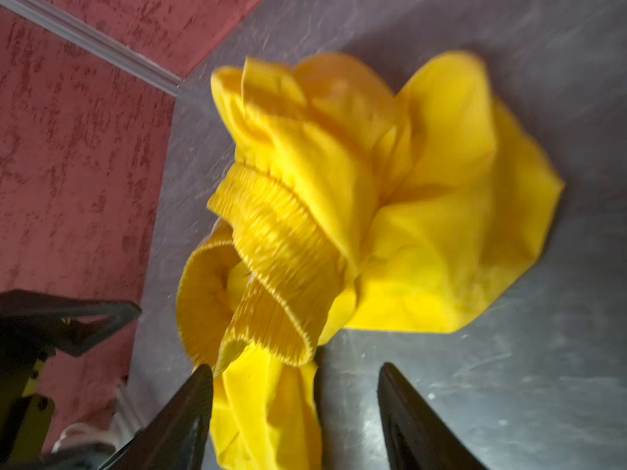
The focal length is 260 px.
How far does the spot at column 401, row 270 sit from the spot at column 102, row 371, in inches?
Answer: Roughly 29.1 in.
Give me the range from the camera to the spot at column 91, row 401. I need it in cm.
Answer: Roughly 57.5 cm.
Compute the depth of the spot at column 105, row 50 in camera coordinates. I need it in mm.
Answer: Roughly 570 mm.
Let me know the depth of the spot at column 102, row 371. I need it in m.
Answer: Roughly 0.590 m.
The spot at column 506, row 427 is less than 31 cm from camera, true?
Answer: Yes.
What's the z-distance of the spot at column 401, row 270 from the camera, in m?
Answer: Roughly 0.197 m.
